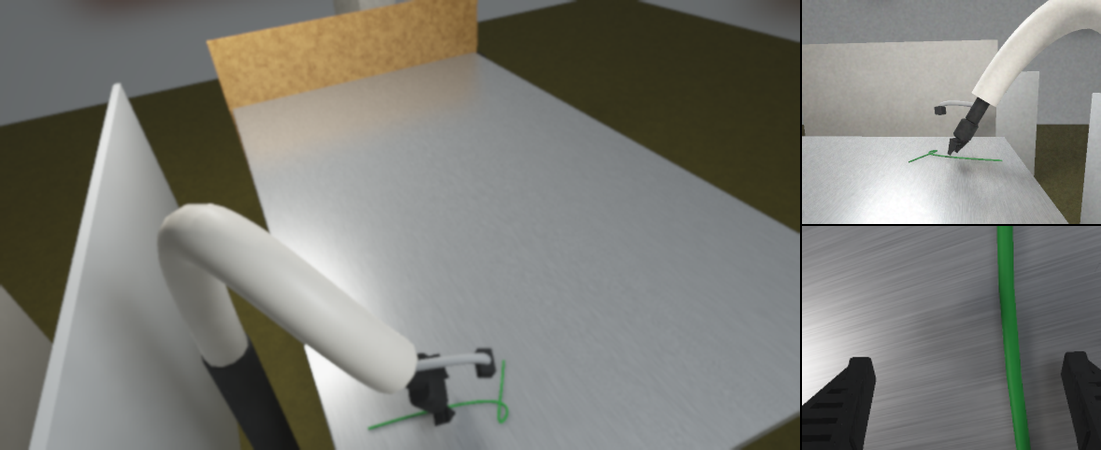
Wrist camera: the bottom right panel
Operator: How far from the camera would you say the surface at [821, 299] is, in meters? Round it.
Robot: Its depth is about 0.14 m.
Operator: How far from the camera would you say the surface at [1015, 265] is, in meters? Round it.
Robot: Its depth is about 0.12 m.
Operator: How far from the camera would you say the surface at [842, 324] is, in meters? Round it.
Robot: Its depth is about 0.14 m.
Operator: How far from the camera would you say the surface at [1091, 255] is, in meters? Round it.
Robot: Its depth is about 0.11 m.
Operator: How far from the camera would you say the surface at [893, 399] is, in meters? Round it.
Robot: Its depth is about 0.15 m.
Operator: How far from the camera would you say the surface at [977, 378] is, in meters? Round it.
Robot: Its depth is about 0.14 m.
